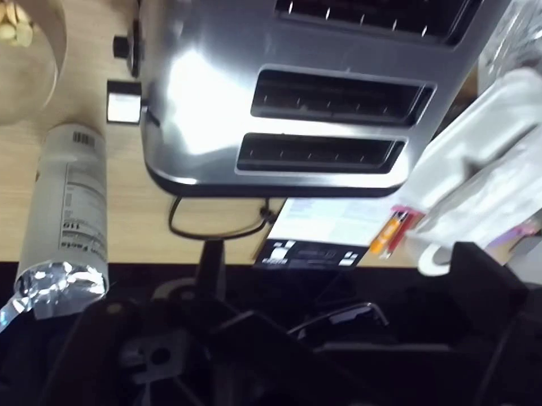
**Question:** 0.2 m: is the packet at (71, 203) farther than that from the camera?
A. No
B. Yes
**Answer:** B

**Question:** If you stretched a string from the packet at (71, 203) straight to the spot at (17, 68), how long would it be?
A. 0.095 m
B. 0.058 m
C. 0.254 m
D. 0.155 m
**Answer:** D

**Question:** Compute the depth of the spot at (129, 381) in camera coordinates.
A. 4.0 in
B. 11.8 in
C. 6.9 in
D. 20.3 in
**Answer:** A

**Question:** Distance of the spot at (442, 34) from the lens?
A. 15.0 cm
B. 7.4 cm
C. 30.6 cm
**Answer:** C

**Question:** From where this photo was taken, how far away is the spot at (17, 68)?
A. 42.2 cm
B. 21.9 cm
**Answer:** B

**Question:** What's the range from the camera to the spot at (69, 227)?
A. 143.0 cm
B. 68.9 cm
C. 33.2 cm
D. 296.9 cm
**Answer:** C

